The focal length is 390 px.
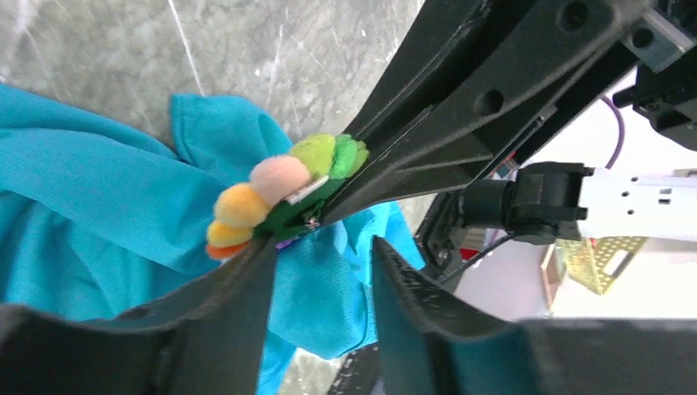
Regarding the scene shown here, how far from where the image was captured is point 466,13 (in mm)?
130

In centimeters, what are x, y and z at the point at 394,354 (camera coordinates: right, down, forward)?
(0.9, 3.0, 7.5)

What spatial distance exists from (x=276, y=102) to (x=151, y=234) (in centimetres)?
15.2

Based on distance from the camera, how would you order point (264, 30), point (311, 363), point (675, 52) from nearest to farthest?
point (675, 52)
point (264, 30)
point (311, 363)

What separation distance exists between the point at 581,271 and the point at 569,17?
97.1 centimetres

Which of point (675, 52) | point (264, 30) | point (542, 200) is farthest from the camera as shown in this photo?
point (542, 200)

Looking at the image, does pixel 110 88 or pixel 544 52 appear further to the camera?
pixel 110 88

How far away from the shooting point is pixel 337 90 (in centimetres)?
34.8

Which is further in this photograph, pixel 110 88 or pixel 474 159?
pixel 110 88

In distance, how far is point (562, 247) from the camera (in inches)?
35.14

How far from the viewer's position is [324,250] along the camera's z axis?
188mm

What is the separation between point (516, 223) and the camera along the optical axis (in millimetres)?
438

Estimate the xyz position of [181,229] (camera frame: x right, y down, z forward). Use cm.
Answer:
(-8.7, 1.7, 19.9)

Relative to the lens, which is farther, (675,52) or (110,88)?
(110,88)

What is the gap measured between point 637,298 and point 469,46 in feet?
4.614

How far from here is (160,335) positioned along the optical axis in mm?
52

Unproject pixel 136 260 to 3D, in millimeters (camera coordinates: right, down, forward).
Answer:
(-113, 34, 203)

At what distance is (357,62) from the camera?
367 millimetres

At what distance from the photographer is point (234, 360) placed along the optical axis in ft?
0.276

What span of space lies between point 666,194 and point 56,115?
47.3 centimetres

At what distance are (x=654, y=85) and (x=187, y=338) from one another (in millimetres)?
240

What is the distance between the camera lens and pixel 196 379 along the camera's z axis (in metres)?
0.062

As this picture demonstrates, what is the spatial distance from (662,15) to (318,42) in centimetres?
25.8
